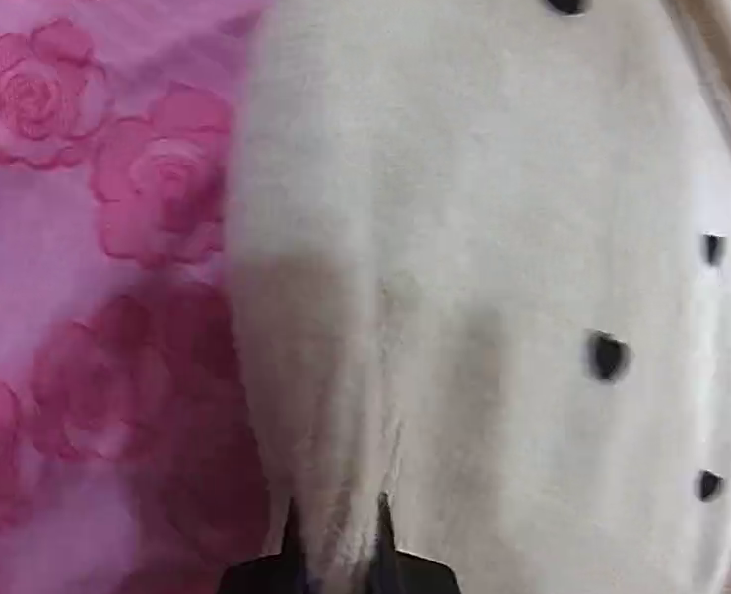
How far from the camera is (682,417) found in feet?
0.861

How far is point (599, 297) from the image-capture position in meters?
0.211

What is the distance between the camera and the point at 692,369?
26.5 centimetres

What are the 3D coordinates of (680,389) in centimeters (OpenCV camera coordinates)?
(14.9, 4.0, 25.9)

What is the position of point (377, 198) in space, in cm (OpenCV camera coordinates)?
(0.3, -2.4, 14.7)

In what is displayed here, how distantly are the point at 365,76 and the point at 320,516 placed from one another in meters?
0.103

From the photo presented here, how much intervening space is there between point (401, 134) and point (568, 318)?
0.091 m

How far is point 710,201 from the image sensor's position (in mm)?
269

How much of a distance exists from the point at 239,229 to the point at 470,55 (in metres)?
0.090

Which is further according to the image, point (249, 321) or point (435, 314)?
point (435, 314)

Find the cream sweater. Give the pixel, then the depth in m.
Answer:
[519, 268], 0.185 m

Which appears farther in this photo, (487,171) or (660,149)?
(660,149)

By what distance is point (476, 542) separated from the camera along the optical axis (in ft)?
0.602

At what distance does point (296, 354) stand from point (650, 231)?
178mm

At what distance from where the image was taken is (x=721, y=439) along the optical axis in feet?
0.988

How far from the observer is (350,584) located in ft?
0.327

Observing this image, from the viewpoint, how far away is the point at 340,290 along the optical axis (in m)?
0.125

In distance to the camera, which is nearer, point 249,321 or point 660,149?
point 249,321
